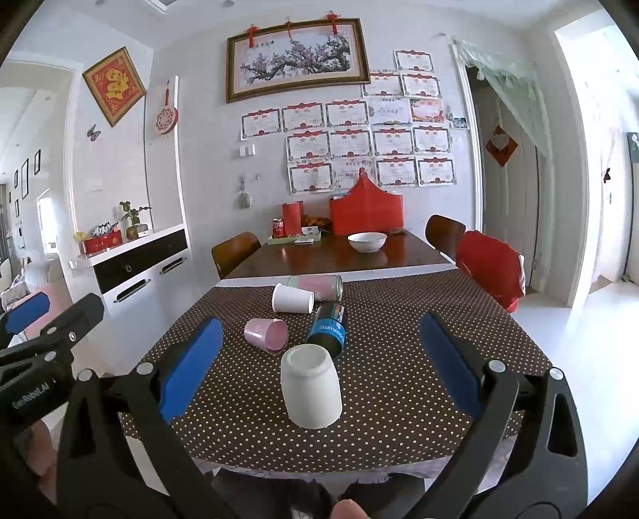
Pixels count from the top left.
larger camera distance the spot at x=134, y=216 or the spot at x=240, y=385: the spot at x=134, y=216
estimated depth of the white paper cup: 25.3 centimeters
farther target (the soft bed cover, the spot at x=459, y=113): not in this picture
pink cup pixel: x=266, y=334
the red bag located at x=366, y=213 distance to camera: 136.9 centimeters
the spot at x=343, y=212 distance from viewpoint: 138.0 centimeters
